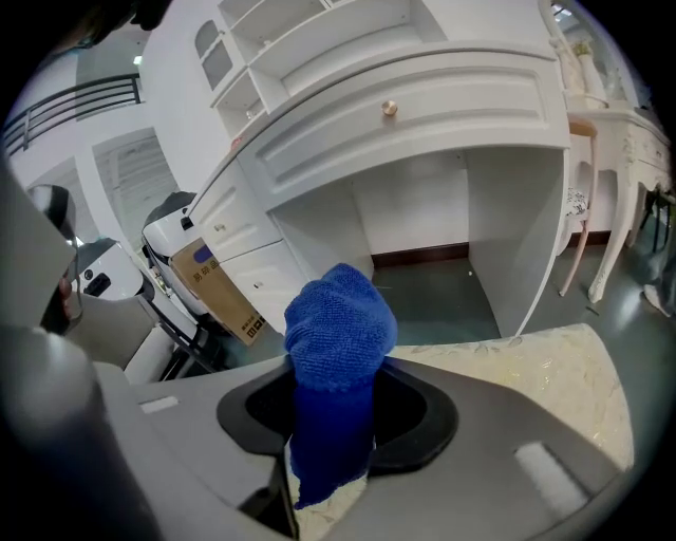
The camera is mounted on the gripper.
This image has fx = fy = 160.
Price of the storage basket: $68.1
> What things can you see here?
A desk with drawers, shelves, a cloth, a cardboard box, a chair, a cushioned seat and a railing.
> Depth estimate for the spot at (423, 207), please. (Unit: mm) Reply in plain English.
Relative to the camera, the spot at (423, 207) sits at a depth of 737 mm.
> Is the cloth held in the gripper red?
No, it's blue.
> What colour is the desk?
The desk is white.
> What's the depth to the cardboard box @ (216, 287)? (Unit: mm) Reply in plain English.
The cardboard box @ (216, 287) is at a depth of 746 mm.
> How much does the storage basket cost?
$68.1
> Checking: how far is the spot at (431, 229) from my camera right now? (Unit: mm) Reply in plain English.
Measured from the camera, the spot at (431, 229) is 790 mm away.
